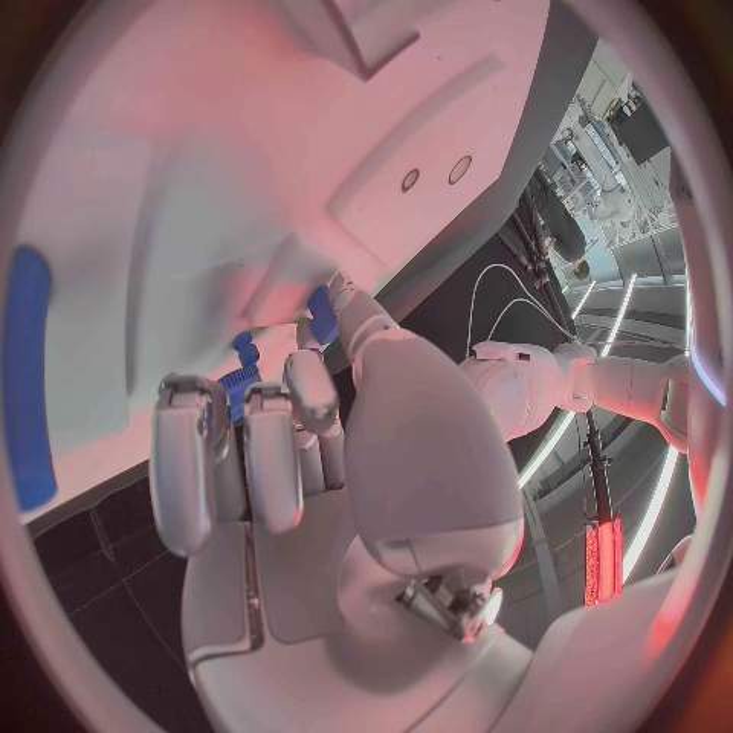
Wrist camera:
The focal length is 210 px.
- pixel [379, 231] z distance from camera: 0.119 metres.
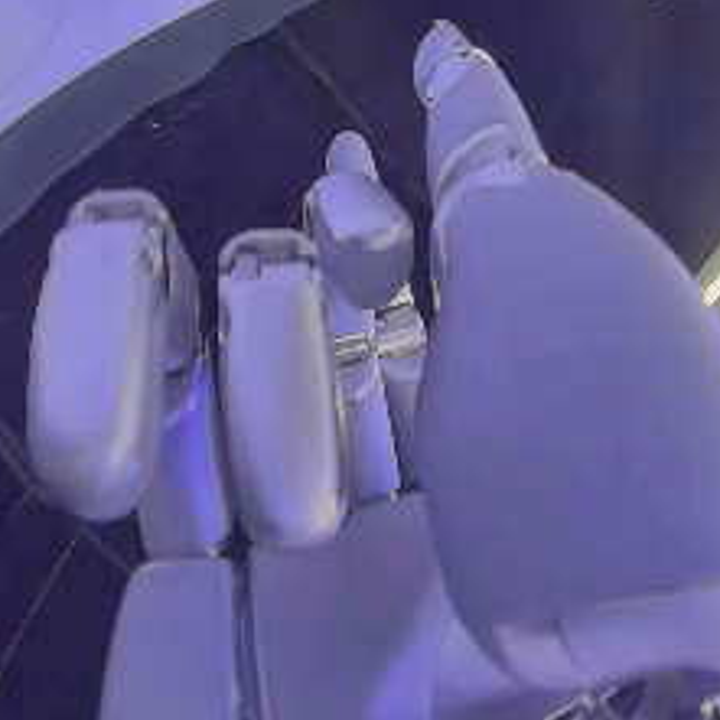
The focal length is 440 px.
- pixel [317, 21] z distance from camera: 0.740 metres.
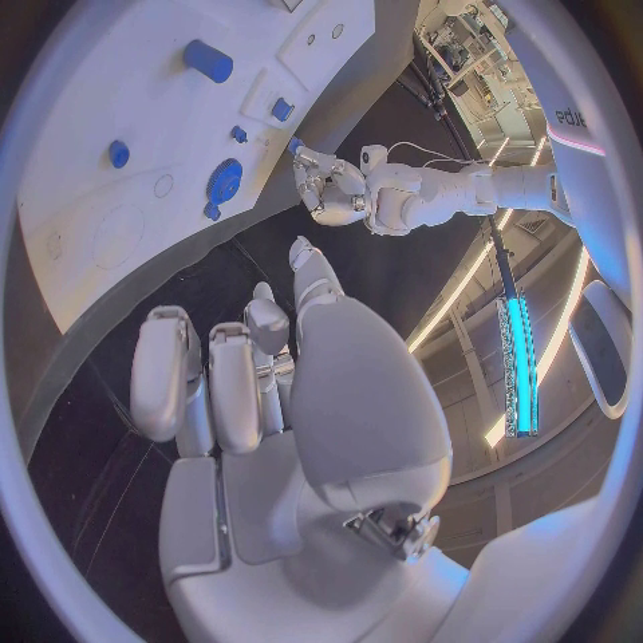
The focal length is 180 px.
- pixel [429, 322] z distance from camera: 2.381 metres.
